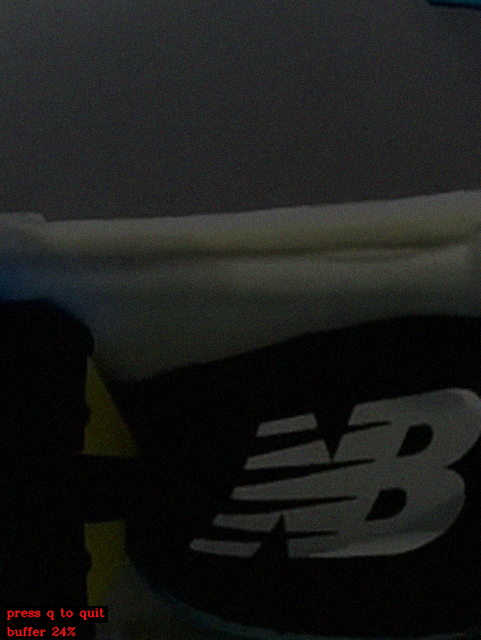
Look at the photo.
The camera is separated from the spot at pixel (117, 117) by 21 cm.
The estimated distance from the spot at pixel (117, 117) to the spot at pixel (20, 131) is 5 cm.
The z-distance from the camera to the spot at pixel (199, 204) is 18 cm.
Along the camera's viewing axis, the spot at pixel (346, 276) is 7 cm out.
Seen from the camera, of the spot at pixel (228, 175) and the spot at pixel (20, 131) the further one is the spot at pixel (20, 131).
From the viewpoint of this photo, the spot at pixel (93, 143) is 20 cm away.
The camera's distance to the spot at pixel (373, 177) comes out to 17 cm.
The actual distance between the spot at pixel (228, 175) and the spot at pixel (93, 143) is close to 7 cm.
